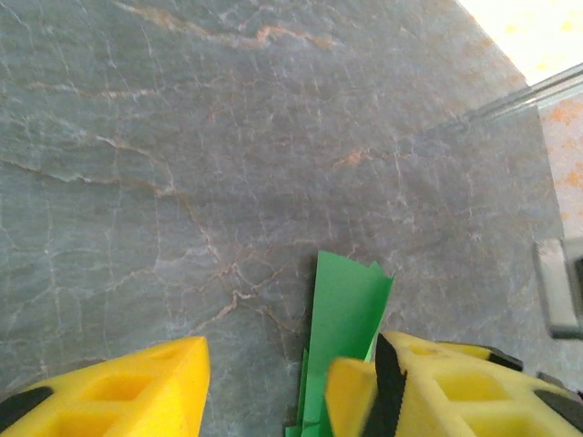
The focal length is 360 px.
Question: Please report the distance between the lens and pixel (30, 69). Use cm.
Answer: It's about 15.5 centimetres away.

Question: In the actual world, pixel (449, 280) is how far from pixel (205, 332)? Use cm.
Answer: About 25.5 centimetres apart.

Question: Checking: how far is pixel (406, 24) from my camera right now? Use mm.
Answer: Its depth is about 408 millimetres.

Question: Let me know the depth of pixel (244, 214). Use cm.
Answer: Its depth is about 21.0 centimetres.

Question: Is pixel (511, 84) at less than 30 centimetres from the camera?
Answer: no

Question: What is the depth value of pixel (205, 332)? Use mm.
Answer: Estimated at 179 millimetres.

